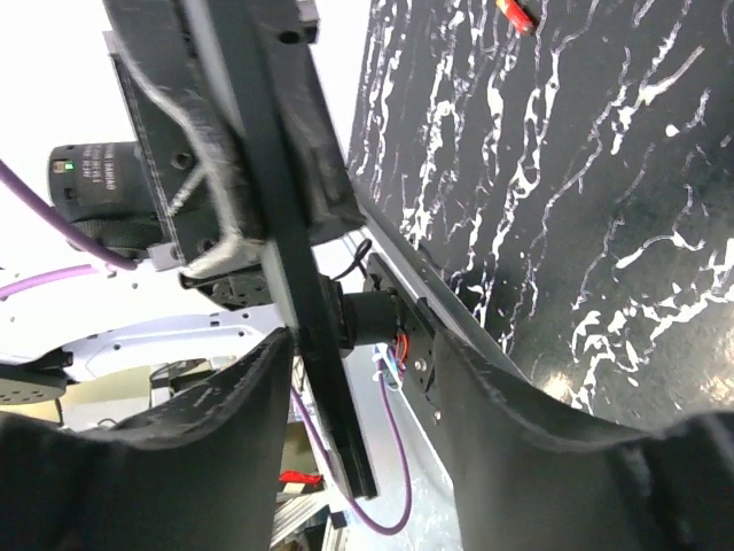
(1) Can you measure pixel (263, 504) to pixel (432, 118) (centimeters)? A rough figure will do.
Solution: ~43 centimeters.
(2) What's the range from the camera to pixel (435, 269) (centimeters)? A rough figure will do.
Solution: ~47 centimeters.
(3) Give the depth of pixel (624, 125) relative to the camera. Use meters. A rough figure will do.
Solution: ~0.26 meters.
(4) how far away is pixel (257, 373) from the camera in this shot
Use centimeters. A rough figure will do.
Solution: ~10 centimeters.
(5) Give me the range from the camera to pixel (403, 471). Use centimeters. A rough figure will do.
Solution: ~56 centimeters.
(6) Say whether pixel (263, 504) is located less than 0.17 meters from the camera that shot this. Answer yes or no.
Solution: Yes.
